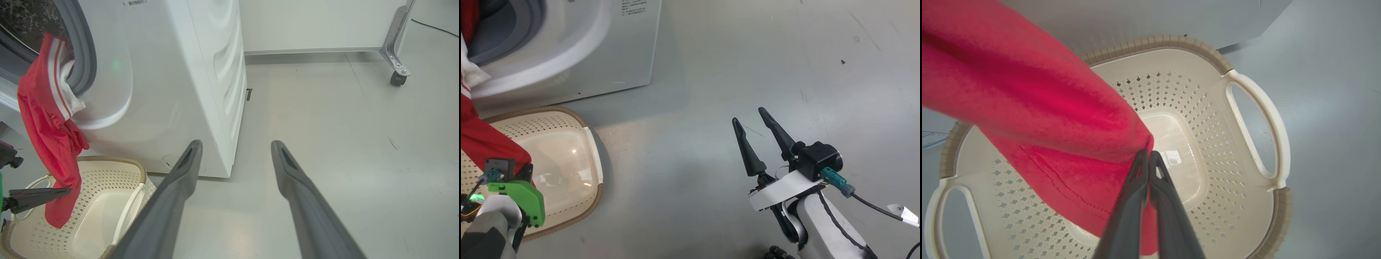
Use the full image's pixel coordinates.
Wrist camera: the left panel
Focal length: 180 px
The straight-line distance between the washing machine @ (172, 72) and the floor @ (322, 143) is 50.6 cm.
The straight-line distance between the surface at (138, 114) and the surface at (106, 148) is 20.5 cm.
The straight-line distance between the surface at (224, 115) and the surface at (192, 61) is 18.0 cm.
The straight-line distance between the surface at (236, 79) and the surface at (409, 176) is 55.7 cm.
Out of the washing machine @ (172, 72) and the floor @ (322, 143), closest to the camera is the washing machine.
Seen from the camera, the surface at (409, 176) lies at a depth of 44.2 cm.
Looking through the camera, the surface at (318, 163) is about 51.6 cm away.
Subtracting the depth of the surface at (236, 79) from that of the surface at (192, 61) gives -32.1 cm.
